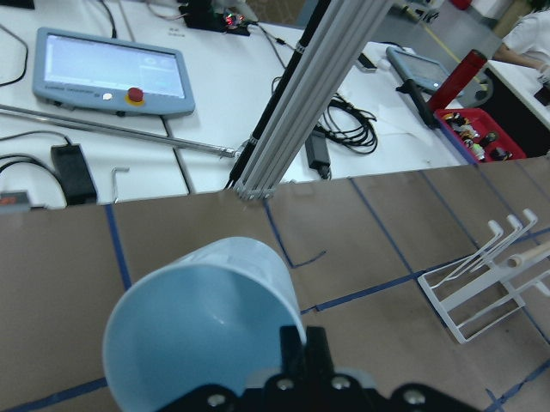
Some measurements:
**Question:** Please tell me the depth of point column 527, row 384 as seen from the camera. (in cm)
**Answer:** about 68.5 centimeters

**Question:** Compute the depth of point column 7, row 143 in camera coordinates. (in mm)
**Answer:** about 637 millimeters

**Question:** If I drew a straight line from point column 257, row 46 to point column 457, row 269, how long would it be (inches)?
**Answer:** about 32.5 inches

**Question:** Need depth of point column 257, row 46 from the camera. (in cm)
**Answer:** about 116.8 centimeters

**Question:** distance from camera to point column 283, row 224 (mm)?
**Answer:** about 680 millimeters

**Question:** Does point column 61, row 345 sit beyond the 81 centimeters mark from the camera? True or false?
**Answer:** false

